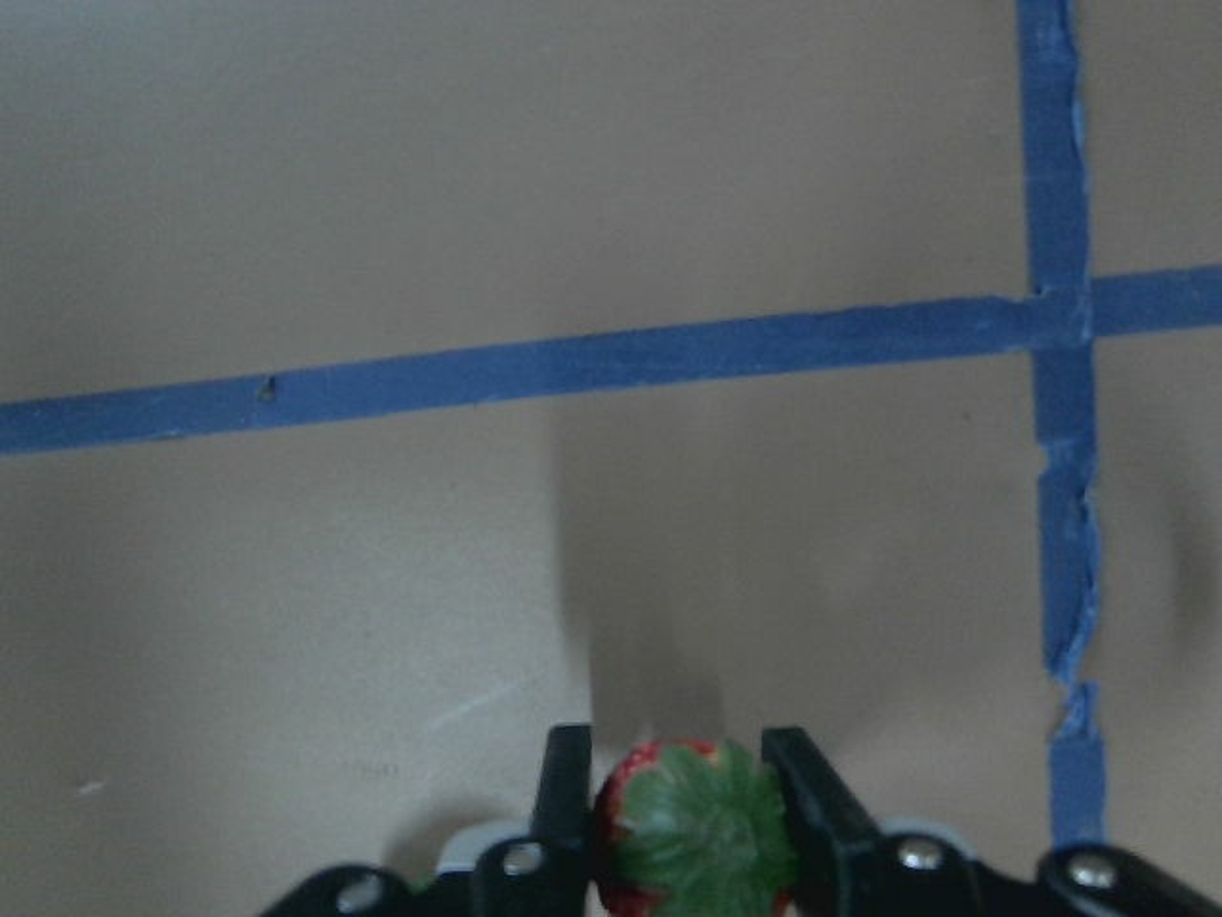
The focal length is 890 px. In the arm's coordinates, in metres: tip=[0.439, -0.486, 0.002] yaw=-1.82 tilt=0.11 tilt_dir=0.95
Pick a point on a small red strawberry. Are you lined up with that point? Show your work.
Small red strawberry: at (690, 816)
Spot straight below the gripper: (680, 781)
Offset right in the picture ≈ 0.003 m
Offset up in the picture ≈ 0.006 m (measured in the arm's xy plane; from this camera angle, the point appears below the landing spot)
Picture right, in the arm's axes = (cos(yaw), sin(yaw)) = (cos(-1.82), sin(-1.82)) = (-0.247, -0.969)
Picture up, in the arm's axes = (-sin(yaw), cos(yaw)) = (0.969, -0.247)
Move = offset right × picture right + offset up × picture up = 0.003 × (-0.247, -0.969) + 0.006 × (0.969, -0.247) = (0.005, -0.004) m
New position = tip + move = (0.439, -0.486) + (0.005, -0.004) = (0.444, -0.490) m
Distance to move = √(0.005² + (-0.004)²) = 0.006 m
Lined up (within 0.02 m)? 0.006 < 0.02, so yes
